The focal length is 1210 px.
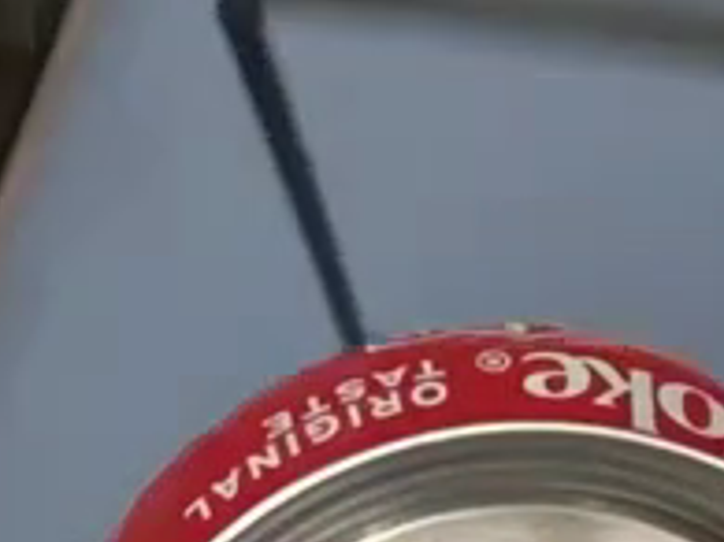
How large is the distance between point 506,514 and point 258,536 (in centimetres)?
1.5

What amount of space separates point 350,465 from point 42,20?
0.352 meters

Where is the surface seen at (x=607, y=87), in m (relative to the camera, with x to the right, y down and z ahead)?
(0.079, -0.058, 0.394)

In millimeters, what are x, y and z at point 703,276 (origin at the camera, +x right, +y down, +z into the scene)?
(101, 2, 358)

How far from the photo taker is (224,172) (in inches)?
15.56

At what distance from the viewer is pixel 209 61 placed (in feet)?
1.365

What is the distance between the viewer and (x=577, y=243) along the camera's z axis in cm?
36.9

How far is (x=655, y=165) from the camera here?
379mm

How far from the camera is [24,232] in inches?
15.46

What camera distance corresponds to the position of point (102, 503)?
0.346m

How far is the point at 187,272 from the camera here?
14.93 inches

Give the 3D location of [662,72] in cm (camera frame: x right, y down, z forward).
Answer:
(9.7, -6.3, 39.5)

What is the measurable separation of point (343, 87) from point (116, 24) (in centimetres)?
8.5

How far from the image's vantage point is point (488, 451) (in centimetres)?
7.2

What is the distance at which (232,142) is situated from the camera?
0.400 meters

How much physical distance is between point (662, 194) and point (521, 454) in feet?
1.029
